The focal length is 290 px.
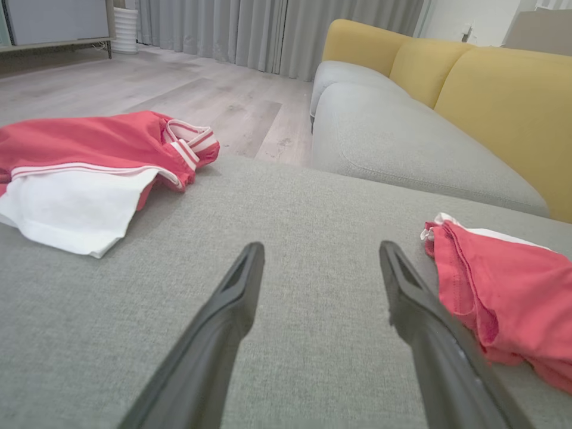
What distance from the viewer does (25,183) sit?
277 mm

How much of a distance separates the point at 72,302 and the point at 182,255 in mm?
77

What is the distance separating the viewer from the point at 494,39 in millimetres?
1602

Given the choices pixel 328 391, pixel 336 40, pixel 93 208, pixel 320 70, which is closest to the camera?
pixel 328 391

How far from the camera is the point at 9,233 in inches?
9.90

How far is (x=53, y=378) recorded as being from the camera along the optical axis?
16.7 centimetres

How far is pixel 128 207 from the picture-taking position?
10.22 inches

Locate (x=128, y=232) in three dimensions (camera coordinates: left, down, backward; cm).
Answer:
(13.5, 1.6, -26.6)

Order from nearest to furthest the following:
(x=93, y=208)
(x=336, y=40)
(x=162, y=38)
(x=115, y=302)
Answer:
(x=115, y=302)
(x=93, y=208)
(x=336, y=40)
(x=162, y=38)

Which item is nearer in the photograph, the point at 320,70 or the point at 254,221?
the point at 254,221

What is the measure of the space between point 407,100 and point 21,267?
4.676 ft

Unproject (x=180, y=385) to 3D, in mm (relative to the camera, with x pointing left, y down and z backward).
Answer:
(21, 34, -57)

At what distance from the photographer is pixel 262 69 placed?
3.53 m

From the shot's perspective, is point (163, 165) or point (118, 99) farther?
point (118, 99)

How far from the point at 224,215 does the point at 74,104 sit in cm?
172.2

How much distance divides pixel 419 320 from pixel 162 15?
4225 millimetres

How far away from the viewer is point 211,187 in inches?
13.66

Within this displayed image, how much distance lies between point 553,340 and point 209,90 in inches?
97.65

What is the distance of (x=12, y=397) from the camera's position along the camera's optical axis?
157mm

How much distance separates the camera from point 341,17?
125.18 inches

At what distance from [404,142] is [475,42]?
174.9 cm

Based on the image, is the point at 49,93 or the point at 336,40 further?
the point at 336,40

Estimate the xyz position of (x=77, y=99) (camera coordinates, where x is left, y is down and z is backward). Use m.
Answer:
(1.094, -0.608, -1.649)
